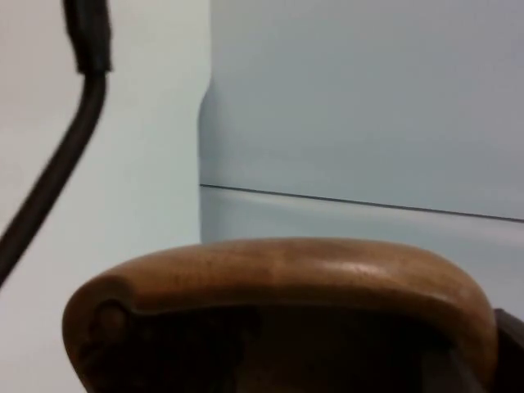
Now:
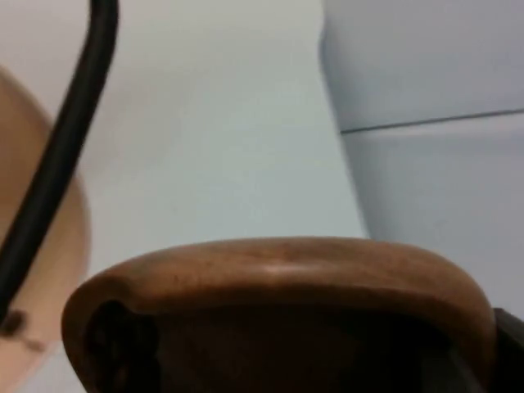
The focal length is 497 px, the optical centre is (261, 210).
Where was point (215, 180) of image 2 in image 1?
[72, 208]
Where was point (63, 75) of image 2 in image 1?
out of view
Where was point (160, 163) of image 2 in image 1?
[19, 181]
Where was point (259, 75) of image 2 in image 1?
[136, 117]
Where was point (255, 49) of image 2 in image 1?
[137, 93]
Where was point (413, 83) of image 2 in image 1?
[269, 158]
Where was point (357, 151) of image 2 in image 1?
[211, 205]
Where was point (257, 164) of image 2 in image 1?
[117, 200]
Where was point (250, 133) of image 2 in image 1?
[116, 169]
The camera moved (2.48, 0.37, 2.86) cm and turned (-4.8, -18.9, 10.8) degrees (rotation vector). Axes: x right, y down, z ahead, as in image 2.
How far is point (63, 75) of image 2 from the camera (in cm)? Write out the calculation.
Match in image 1: out of view, so can't triangulate
Depth by eye ≈ 34.5 cm
